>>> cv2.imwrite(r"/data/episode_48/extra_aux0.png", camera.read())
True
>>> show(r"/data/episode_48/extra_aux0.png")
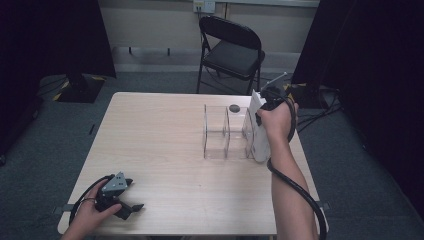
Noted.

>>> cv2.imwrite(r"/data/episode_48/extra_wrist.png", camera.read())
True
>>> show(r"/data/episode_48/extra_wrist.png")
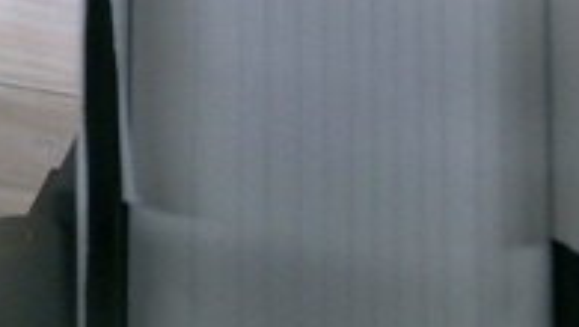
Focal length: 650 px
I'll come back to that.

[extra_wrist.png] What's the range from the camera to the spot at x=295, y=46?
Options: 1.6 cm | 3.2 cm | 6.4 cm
6.4 cm
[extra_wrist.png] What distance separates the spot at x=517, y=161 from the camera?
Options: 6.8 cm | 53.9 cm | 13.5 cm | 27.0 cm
6.8 cm
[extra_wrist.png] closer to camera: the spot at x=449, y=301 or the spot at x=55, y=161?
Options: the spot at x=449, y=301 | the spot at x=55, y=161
the spot at x=449, y=301
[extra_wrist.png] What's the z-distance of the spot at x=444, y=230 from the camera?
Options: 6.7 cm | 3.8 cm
6.7 cm
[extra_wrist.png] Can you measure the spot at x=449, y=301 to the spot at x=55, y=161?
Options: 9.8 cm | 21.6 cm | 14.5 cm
21.6 cm
